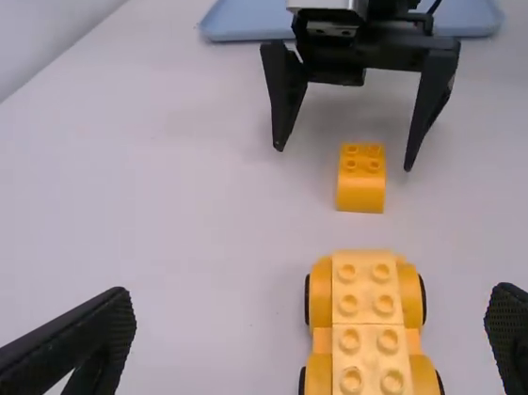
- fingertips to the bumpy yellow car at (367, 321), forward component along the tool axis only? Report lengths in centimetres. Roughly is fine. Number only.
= 5
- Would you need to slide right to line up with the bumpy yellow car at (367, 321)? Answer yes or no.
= yes
